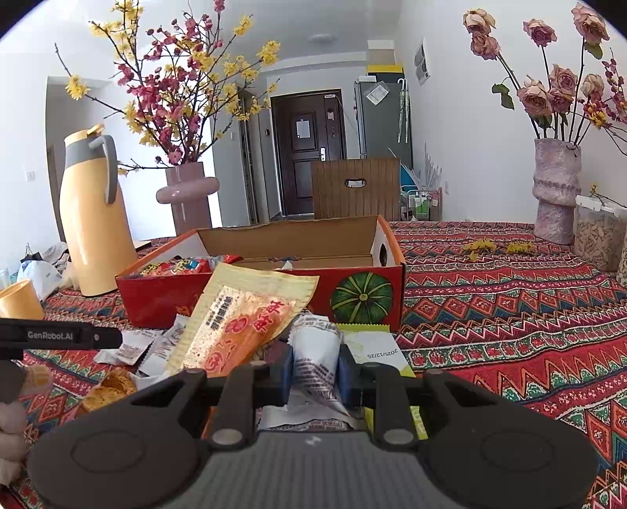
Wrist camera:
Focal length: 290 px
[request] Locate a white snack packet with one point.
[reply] [315, 352]
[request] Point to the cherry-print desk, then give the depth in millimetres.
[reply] cherry-print desk not visible
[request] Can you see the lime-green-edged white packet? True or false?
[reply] true
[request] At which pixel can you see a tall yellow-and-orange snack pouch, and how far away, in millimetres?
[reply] [242, 316], 205 mm
